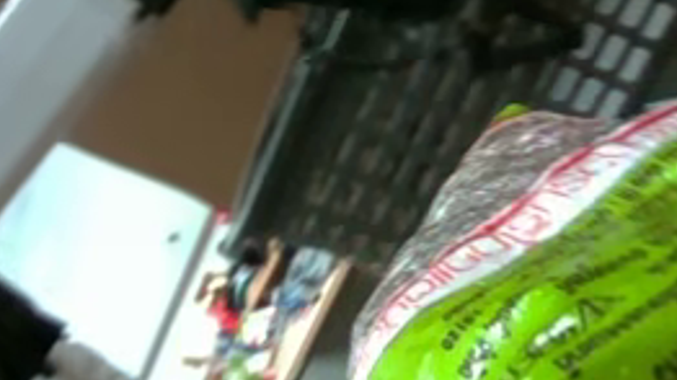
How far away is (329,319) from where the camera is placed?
221.1 cm

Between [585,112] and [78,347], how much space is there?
0.390 meters

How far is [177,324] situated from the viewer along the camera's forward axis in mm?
2735

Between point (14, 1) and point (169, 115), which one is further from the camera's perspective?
point (169, 115)

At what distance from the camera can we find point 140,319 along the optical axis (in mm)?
2773

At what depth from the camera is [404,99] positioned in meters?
0.600

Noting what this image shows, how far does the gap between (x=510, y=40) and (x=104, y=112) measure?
0.472 m

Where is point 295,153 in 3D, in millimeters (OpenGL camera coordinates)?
(-29, 26, -606)

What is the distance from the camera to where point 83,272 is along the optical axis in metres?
2.708

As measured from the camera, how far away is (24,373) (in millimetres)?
427

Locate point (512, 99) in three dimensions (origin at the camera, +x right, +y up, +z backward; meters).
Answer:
(0.130, 0.067, -0.613)

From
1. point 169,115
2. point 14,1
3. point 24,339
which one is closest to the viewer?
point 14,1

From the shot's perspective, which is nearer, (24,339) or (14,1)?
(14,1)

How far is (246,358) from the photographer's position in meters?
2.378

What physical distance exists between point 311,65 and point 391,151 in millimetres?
88

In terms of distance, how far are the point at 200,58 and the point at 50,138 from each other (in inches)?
17.15

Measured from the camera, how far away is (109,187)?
2622 mm

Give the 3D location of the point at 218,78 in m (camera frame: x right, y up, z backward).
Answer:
(-0.118, 0.111, -0.855)

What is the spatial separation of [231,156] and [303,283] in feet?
4.355

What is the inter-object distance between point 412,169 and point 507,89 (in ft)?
0.302

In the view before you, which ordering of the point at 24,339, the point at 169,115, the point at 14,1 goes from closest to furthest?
the point at 14,1 → the point at 24,339 → the point at 169,115

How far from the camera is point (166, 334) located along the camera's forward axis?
2772 millimetres
